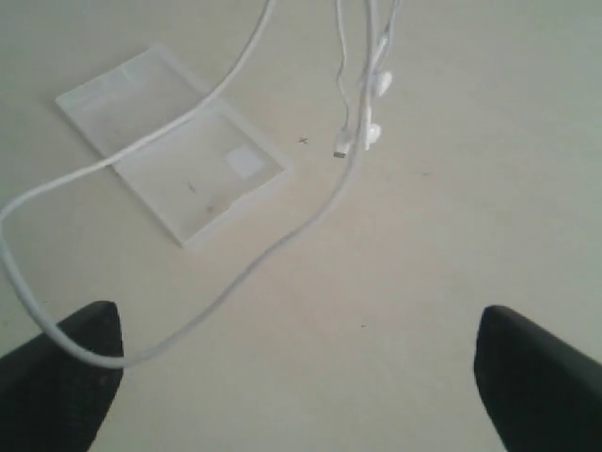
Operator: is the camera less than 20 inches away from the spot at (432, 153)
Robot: yes
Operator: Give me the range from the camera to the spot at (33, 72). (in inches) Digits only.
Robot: 17.6
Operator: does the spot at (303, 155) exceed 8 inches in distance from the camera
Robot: yes
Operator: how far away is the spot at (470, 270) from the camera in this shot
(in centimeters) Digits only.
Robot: 34.5
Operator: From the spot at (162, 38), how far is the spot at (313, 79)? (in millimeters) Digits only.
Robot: 164
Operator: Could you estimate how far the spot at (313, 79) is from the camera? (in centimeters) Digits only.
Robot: 45.0
